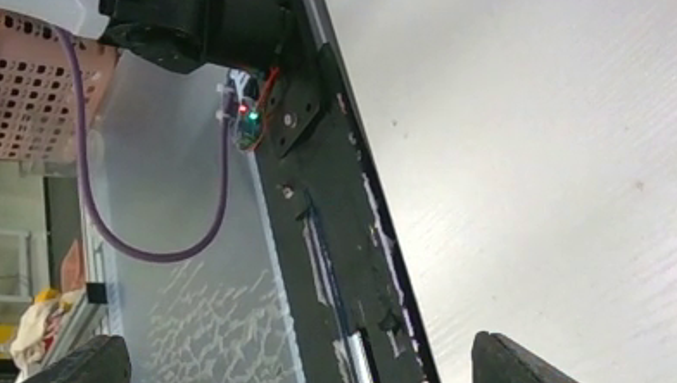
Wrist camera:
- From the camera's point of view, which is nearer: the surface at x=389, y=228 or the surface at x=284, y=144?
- the surface at x=389, y=228
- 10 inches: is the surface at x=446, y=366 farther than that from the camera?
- yes
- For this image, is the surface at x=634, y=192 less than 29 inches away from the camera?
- yes
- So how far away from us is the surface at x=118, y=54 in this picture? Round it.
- 38 inches
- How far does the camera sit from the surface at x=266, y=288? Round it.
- 23 inches
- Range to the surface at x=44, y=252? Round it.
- 189 inches
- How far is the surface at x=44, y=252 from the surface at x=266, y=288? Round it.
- 182 inches
